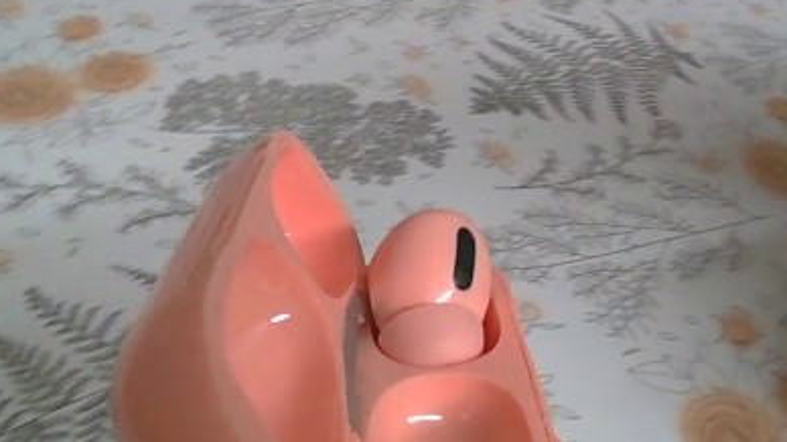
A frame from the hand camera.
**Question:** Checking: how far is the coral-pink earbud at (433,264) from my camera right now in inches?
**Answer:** The coral-pink earbud at (433,264) lies at roughly 3.5 inches from the camera.

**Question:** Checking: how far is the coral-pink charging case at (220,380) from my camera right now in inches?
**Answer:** The coral-pink charging case at (220,380) lies at roughly 2.1 inches from the camera.

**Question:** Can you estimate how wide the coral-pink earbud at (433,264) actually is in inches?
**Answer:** Edge to edge, the coral-pink earbud at (433,264) spans 0.5 inches.

